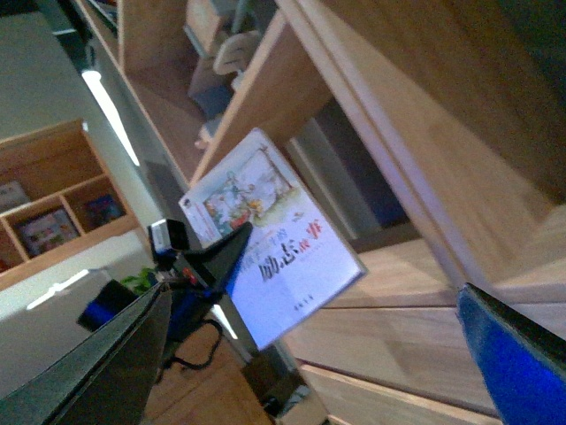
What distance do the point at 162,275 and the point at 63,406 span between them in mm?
354

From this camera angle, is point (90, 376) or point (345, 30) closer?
point (90, 376)

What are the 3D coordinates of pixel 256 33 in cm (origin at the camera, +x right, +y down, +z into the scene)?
(-4.3, -29.1, 55.5)

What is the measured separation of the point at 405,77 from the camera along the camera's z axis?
34.1cm

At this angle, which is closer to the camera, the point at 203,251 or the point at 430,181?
the point at 430,181

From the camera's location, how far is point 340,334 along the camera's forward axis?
0.590 meters

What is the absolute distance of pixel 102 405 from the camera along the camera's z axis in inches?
2.72

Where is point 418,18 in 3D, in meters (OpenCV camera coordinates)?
(0.146, -0.214, 0.376)

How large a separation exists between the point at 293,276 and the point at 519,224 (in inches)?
9.42

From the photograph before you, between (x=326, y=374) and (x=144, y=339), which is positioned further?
(x=326, y=374)

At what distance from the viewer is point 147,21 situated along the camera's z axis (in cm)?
72.5

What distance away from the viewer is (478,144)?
14.40 inches

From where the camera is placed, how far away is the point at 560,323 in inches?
11.02

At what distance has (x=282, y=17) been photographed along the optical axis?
35.1 centimetres

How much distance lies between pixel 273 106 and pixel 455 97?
0.936ft

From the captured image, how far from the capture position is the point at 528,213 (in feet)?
1.215

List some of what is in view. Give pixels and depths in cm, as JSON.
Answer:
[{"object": "held book", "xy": [273, 239], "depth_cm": 37.4}]

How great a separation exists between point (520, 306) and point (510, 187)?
0.134 m
